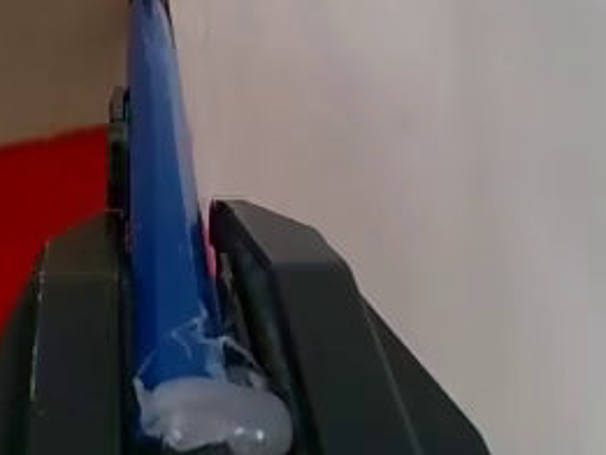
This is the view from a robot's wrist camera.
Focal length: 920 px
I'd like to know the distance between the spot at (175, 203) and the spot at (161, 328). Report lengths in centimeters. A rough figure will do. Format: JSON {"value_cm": 2}
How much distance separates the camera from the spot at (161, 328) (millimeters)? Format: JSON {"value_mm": 69}
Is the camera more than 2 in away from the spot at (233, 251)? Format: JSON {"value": true}
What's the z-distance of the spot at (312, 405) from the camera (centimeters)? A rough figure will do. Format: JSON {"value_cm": 7}
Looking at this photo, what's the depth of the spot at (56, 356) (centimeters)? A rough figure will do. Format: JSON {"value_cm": 7}
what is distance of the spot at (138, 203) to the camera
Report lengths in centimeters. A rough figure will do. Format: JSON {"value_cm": 9}
